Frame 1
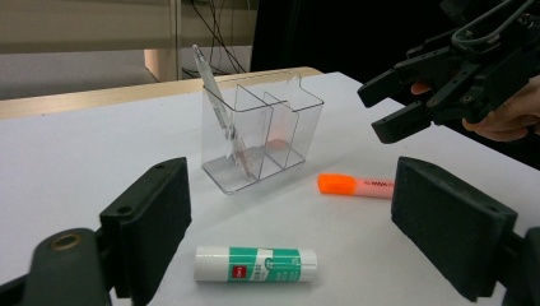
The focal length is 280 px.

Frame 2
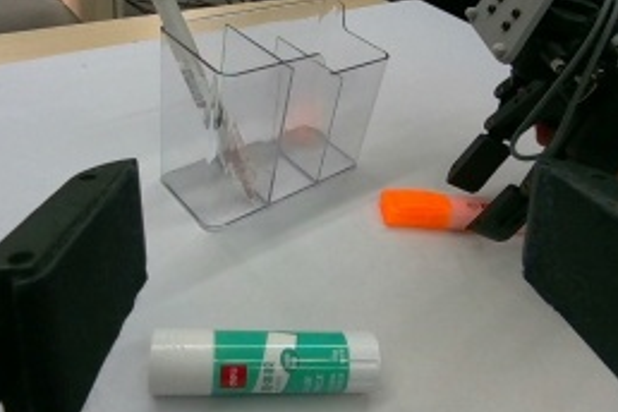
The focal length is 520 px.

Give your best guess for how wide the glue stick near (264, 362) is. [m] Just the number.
0.025
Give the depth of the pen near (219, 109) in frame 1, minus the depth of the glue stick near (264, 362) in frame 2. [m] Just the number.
0.045
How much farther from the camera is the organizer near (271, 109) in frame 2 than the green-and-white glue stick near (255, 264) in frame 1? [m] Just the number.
0.058
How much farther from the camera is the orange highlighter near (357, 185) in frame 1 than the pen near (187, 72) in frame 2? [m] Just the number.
0.063
